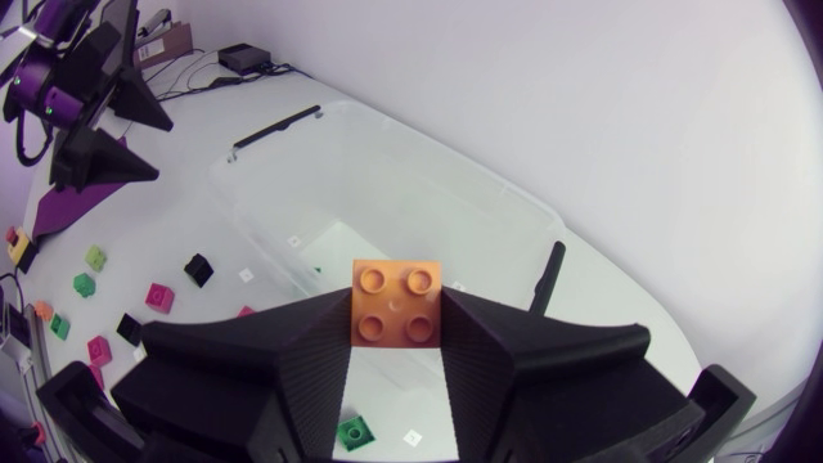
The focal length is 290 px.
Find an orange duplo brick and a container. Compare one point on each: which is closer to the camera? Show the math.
Orange duplo brick: pixel (395, 302), depth ≈ 9.8 cm
Container: pixel (385, 167), depth ≈ 32.8 cm
Compare the depths: 9.8 < 32.8
Answer: orange duplo brick
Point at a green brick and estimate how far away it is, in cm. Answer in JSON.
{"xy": [350, 435], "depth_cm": 22.2}
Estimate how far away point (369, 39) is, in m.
0.588
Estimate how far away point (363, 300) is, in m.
0.097
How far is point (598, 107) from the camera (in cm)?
37.0
